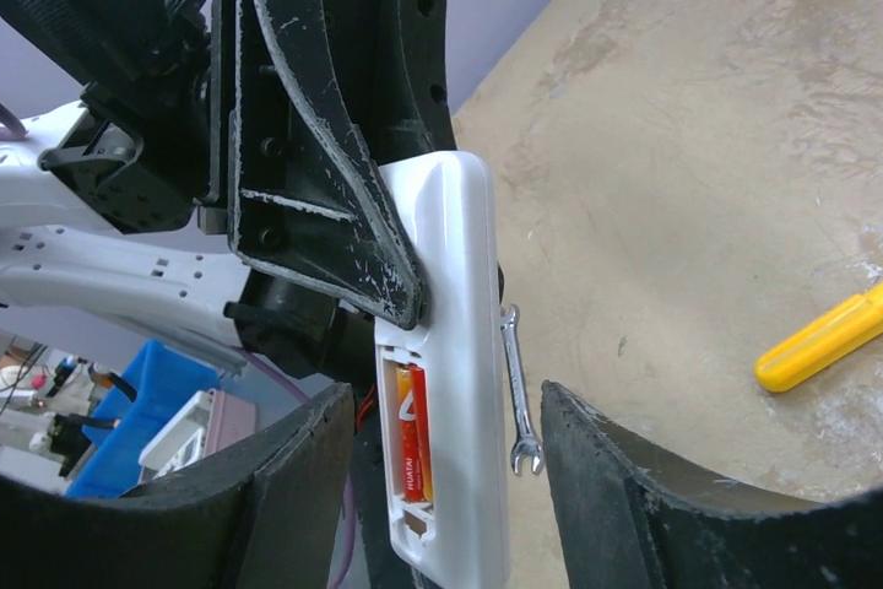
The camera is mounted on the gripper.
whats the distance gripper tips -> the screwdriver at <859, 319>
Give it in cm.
Roughly 20 cm.
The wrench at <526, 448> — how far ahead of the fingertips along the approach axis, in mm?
Something like 82 mm.
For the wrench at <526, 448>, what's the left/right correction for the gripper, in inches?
From here, 2 in right.
